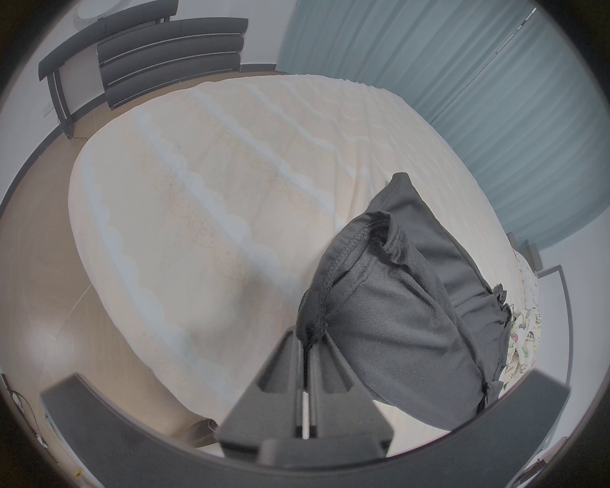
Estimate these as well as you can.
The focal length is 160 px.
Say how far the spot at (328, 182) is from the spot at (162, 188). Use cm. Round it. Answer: 15 centimetres
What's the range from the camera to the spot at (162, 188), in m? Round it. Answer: 0.10 metres
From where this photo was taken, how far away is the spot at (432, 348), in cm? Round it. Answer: 12 centimetres
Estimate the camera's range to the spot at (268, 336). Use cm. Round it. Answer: 9 centimetres
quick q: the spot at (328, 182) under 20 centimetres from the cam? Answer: yes
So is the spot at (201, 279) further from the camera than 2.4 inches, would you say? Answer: yes
